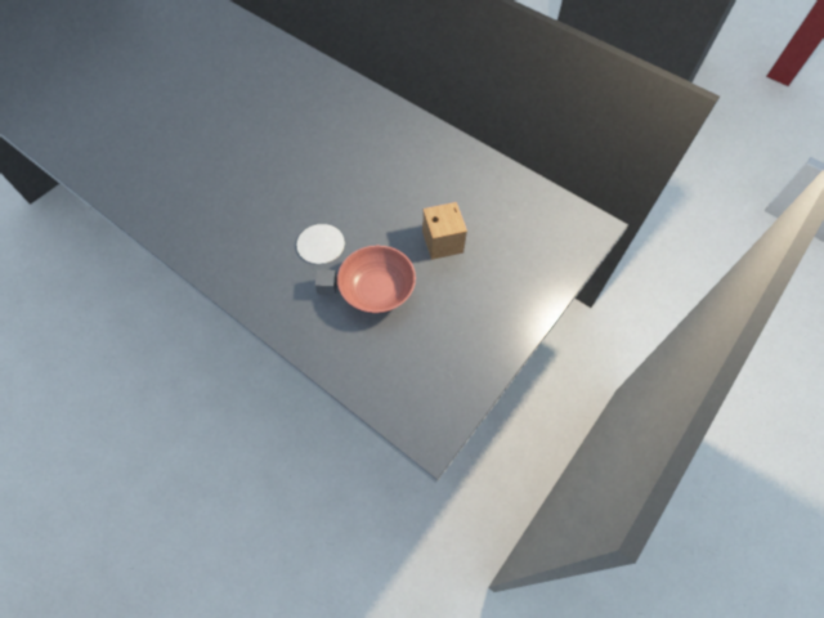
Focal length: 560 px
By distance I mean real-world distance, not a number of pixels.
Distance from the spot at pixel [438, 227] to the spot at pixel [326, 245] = 25 cm
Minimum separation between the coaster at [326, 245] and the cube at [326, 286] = 4 cm
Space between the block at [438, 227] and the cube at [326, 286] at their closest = 20 cm
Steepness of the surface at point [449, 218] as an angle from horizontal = 1 deg
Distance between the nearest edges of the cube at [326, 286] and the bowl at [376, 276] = 1 cm
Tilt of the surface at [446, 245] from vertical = 0 deg
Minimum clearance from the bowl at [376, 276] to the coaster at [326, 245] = 5 cm
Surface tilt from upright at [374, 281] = 90 deg
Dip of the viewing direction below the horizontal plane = 62 deg
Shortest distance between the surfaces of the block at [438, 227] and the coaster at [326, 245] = 17 cm
